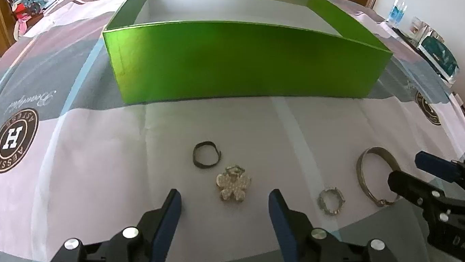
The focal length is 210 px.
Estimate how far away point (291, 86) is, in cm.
18.4
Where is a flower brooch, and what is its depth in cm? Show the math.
Pixel: (232, 187)
Edge pixels: (216, 182), (249, 184)
Apparent span = √((249 − 216)² + (184 − 182)²) = 33 px
Physical span ≈ 2.2 cm
Distance from the camera = focal length × physical span / apparent span = 210 × 2.2 / 33 = 14.0 cm
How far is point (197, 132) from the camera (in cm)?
16.0
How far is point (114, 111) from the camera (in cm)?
16.3
